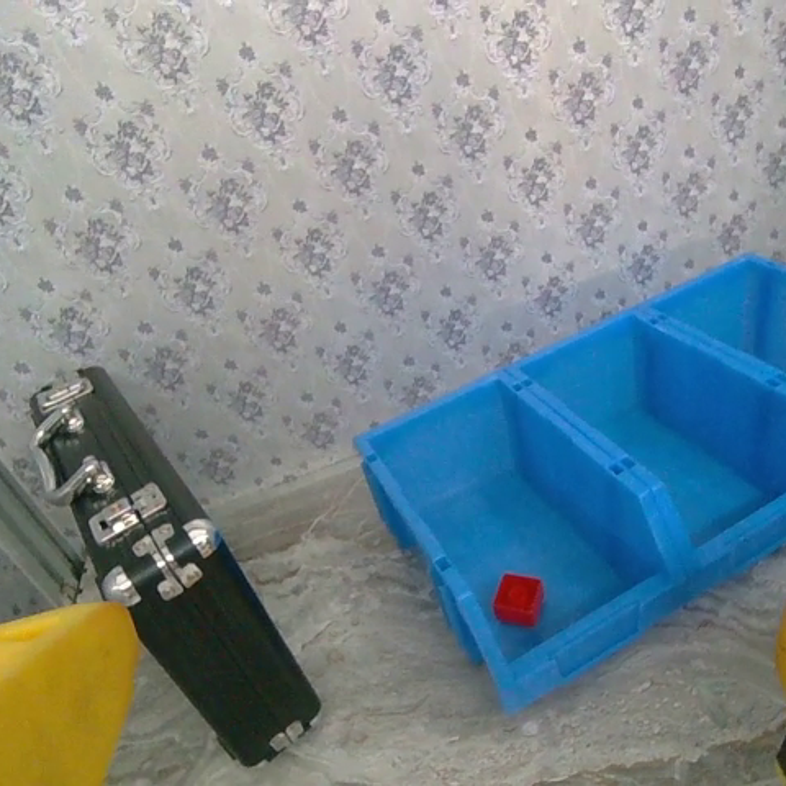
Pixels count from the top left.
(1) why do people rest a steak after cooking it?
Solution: resting helps the meat hold on to its juices when you cut it.
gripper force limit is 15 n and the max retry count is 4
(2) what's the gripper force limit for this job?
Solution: 15 n
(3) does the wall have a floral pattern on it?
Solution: yes, it's covered in a floral pattern.
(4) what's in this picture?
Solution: a blue divided bin with a small red block inside sits on a marbled surface next to a black case with silver fittings, in front of a floral-patterned wall, with yellow objects at the edges.
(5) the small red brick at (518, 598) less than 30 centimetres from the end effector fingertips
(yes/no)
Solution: No
